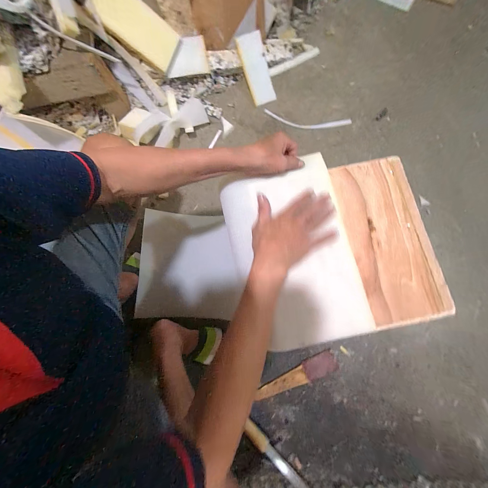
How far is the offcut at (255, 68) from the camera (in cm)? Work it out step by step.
Endpoints: (246, 33), (264, 104)
Physical size ≈ 27.0 cm
Size in pixels = √((264 − 246)² + (104 − 33)²) = 73 px
Focal length ≈ 210 px
Distance from the camera = focal length × physical size / size in pixels = 210 × 27.0 / 73 = 77.7 cm
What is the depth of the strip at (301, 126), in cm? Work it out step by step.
Endpoints: (264, 112), (351, 123)
Physical size ≈ 32.2 cm
Size in pixels = √((351 − 264)² + (123 − 112)²) = 88 px
Distance from the camera = focal length × physical size / size in pixels = 210 × 32.2 / 88 = 76.8 cm
